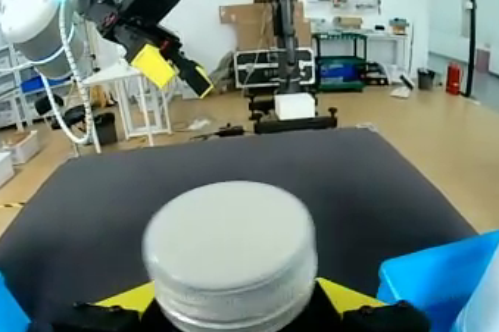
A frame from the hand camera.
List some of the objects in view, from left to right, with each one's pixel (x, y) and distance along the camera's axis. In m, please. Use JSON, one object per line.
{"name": "white storage bin", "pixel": [27, 147], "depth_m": 2.543}
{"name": "black trash can", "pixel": [105, 122], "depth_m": 2.543}
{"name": "cardboard box", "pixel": [252, 24], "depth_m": 3.524}
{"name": "black trash can", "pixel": [426, 78], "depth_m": 3.690}
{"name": "red fire extinguisher", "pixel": [454, 71], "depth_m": 3.496}

